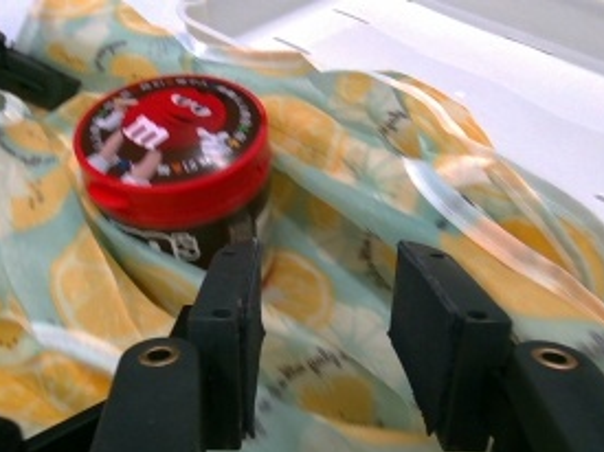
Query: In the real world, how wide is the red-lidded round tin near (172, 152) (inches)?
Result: 2.2 inches
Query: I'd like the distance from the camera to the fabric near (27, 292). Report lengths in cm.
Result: 17.0 centimetres
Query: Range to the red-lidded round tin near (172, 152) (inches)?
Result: 5.8 inches
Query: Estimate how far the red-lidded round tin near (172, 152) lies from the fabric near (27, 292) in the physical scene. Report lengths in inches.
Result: 3.0 inches
